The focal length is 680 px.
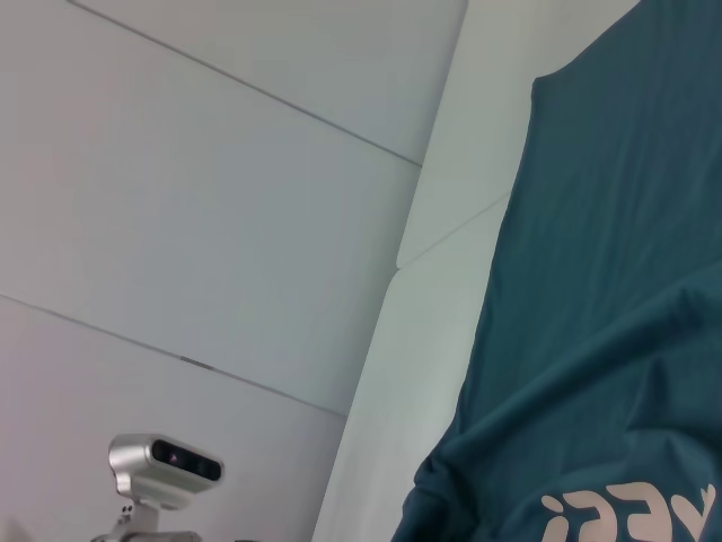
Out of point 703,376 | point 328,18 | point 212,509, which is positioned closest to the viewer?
point 703,376

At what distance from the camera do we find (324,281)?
3.233 feet

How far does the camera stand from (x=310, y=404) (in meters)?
0.947

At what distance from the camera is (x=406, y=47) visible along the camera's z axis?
3.614 feet

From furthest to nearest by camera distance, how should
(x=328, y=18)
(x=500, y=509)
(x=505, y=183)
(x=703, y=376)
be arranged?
(x=328, y=18) > (x=505, y=183) > (x=500, y=509) > (x=703, y=376)

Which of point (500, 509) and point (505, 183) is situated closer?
point (500, 509)

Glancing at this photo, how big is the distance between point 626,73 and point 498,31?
44.3 centimetres

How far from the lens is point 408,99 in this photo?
42.73 inches

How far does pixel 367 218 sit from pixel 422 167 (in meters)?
0.127

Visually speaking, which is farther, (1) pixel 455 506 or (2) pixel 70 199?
(2) pixel 70 199

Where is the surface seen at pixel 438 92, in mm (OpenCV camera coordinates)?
(113, -294, 1105)

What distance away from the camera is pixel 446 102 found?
3.458ft

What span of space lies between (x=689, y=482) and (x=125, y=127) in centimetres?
83.5

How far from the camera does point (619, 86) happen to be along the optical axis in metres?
0.531

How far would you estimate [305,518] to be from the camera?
0.912 meters

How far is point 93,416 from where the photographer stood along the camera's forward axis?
85.4 centimetres

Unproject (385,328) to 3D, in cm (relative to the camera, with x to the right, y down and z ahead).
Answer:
(2.3, 7.1, 91.1)

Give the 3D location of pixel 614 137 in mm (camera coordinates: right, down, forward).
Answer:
(182, -102, 510)

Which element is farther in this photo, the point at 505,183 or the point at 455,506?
the point at 505,183

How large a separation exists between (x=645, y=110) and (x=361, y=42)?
0.674 meters

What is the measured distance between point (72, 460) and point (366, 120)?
2.041ft

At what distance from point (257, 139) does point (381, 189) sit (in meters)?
0.199

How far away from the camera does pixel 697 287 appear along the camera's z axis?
0.328m
